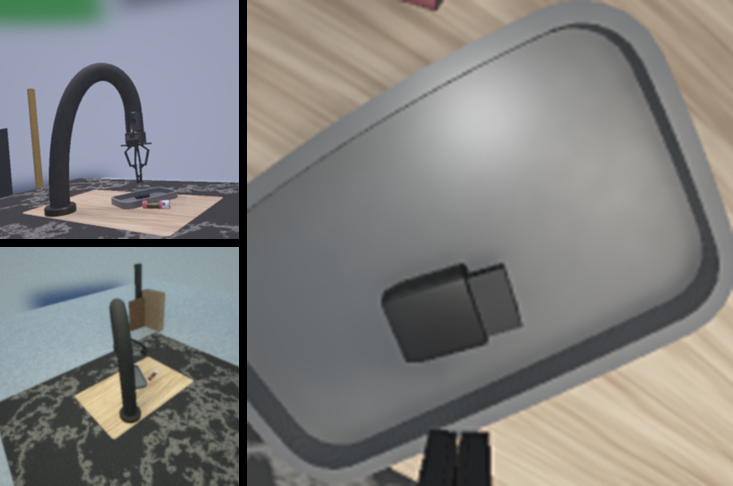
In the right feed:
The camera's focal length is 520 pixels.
In camera coordinates, the spot at pixel (345,363) has a depth of 183mm.
In this image, the depth of the plug at (449,309) is roughly 163mm.
In camera coordinates, the tray at (471,194) has a depth of 165mm.
From the viewpoint of this photo, the spot at pixel (629,170) is 163mm away.
In camera coordinates, the spot at pixel (715,234) has a depth of 153mm.
Seen from the camera, the spot at pixel (651,194) lies at a depth of 165mm.
